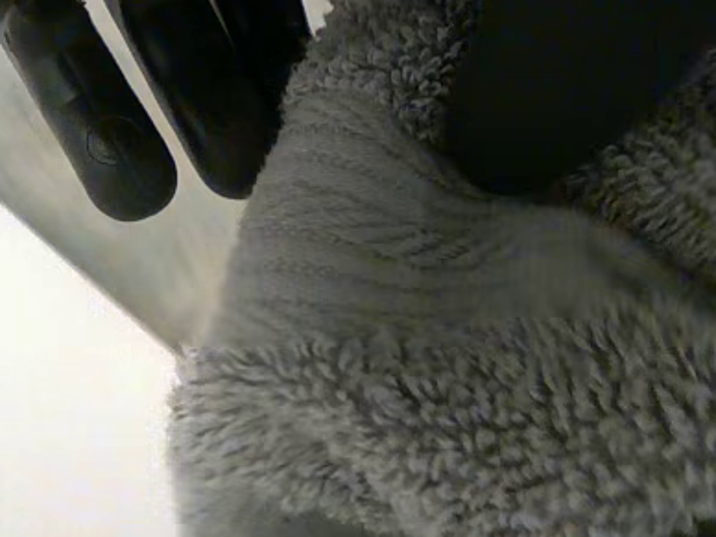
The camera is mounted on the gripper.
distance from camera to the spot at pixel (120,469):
35.6 centimeters
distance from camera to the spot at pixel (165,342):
47.1 centimeters
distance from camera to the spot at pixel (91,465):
34.7 centimeters
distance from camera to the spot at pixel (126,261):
46.0 centimeters
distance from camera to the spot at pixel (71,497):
32.9 centimeters
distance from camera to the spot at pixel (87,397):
37.4 centimeters
